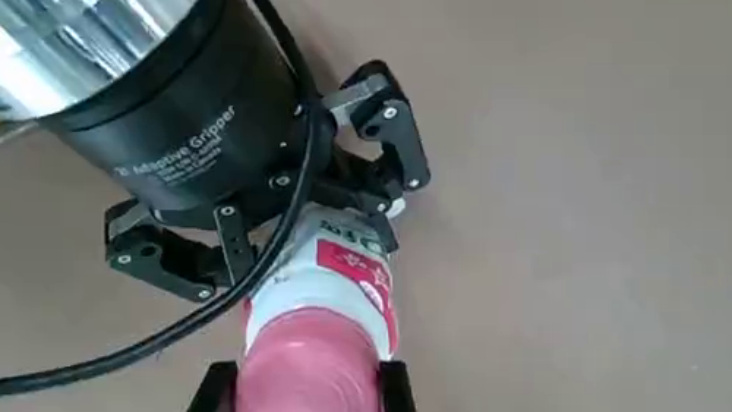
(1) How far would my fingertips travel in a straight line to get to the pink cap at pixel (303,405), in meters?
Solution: 0.010 meters
